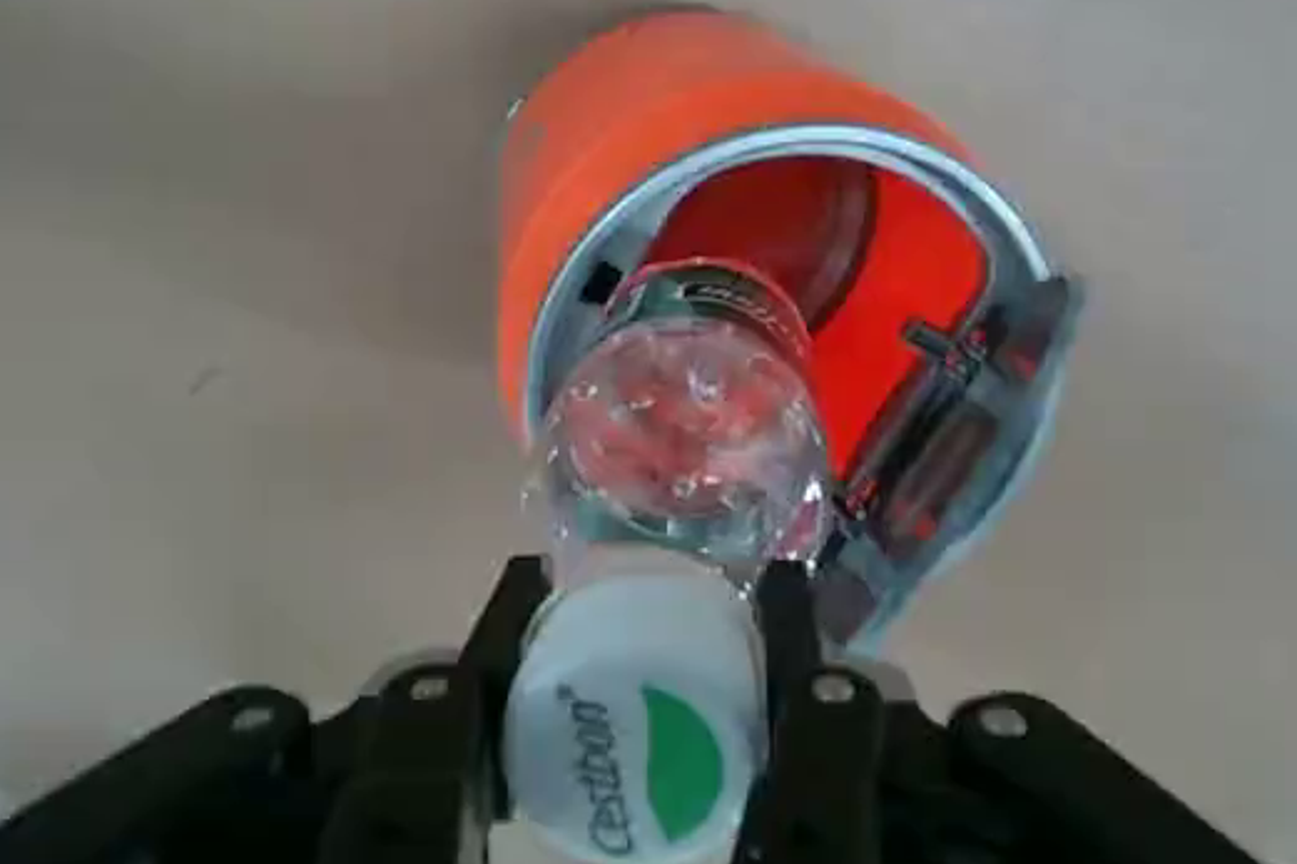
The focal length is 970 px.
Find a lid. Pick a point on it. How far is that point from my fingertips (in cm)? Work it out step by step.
Where the fingertips would meet: at (660, 608), depth: about 15.6 cm
Lid: at (633, 728), depth: about 11.5 cm
Forward = object depth - fingertip depth = 11.5 - 15.6 = -4.1 cm
Right of the fingertips: about -0.1 cm
Down from the fingertips: about 0.1 cm
Distance = sqrt(forward^2 + right^2 + down^2) = sqrt((-4.1)^2 + (-0.1)^2 + 0.1^2) = 4.1 cm
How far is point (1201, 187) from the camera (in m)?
0.521
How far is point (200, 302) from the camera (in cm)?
44.9
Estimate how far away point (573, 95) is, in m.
0.358
